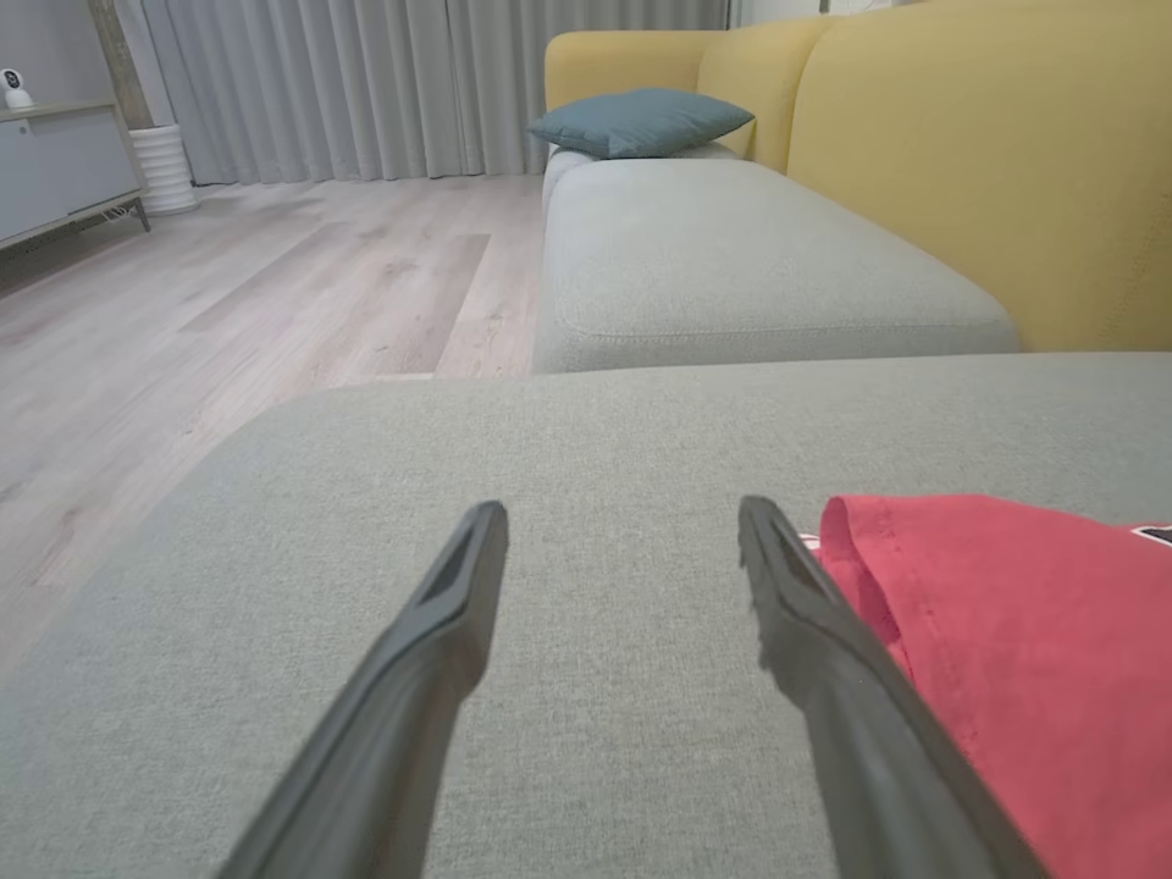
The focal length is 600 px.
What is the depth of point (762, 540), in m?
0.093
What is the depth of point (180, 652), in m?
0.257
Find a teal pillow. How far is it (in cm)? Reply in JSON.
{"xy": [645, 123], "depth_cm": 155.1}
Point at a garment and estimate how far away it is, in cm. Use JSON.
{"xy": [1154, 694], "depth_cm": 18.3}
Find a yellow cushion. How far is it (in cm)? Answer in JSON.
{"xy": [1133, 154], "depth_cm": 56.9}
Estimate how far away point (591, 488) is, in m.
0.334
